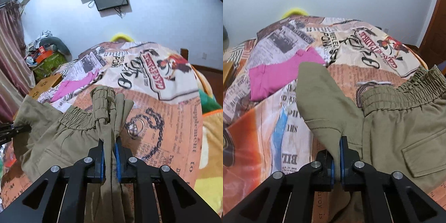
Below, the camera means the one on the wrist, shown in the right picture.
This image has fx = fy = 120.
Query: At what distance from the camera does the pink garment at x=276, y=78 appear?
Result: 0.339 meters
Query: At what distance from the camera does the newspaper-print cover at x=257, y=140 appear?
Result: 0.237 meters
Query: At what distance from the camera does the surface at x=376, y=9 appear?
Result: 1.115 meters
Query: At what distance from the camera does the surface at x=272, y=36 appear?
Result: 0.468 meters
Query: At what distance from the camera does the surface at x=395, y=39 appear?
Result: 0.469 meters
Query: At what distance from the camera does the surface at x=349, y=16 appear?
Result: 1.172 meters
